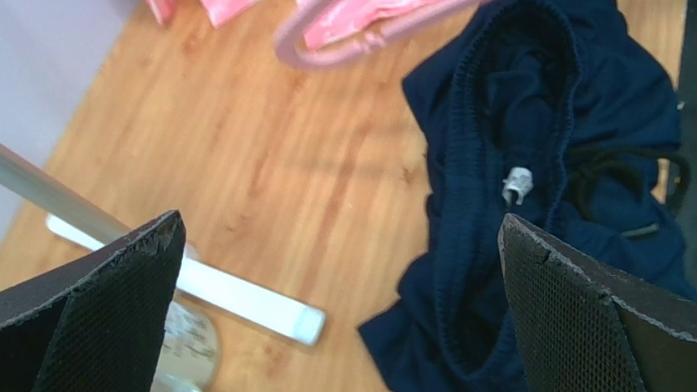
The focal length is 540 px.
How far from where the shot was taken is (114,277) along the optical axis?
10.7 cm

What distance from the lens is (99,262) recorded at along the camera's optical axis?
10.7cm

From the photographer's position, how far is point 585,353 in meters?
0.101

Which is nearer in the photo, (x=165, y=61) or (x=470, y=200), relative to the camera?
(x=470, y=200)

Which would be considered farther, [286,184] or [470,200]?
[286,184]

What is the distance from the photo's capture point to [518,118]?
1.427 feet

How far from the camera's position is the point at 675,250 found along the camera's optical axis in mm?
384

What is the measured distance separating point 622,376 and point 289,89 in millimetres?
540

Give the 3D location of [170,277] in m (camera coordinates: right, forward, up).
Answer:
(-0.046, 0.143, -0.021)

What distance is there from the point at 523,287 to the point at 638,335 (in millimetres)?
51

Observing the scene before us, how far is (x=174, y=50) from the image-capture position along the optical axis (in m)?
0.701

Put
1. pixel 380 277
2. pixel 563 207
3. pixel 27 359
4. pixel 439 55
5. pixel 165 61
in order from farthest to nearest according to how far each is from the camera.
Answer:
pixel 165 61, pixel 439 55, pixel 380 277, pixel 563 207, pixel 27 359

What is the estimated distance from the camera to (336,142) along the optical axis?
540 millimetres

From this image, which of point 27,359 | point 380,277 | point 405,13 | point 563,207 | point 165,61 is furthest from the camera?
point 165,61

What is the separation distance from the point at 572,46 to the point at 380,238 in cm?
21.9

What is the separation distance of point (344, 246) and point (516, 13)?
24.3 centimetres

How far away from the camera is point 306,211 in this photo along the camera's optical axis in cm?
52.1

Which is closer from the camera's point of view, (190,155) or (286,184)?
(286,184)

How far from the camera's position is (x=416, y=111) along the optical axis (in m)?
0.509

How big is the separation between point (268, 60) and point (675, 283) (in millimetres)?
461

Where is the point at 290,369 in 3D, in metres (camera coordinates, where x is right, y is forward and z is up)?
(-0.049, 0.462, -0.144)

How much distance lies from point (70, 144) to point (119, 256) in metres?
0.676

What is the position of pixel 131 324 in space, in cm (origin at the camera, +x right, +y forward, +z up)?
(-4.6, 11.6, -2.7)
